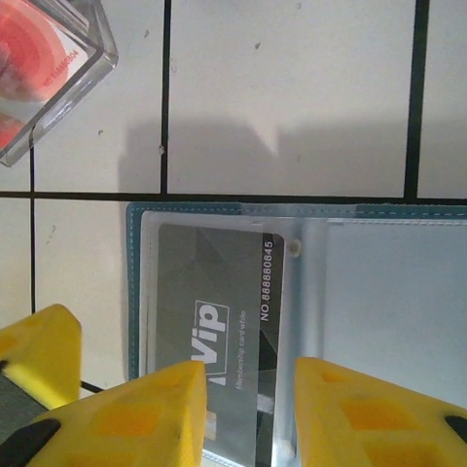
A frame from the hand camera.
- TCP advance needed to reach the card holder at x=418, y=304: 2.4cm
- tool tip to the grey credit card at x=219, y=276 along axis: 5.1cm
- sideways move to the grey credit card: left 1.0cm
- the card holder at x=418, y=304 left/right of gripper: right
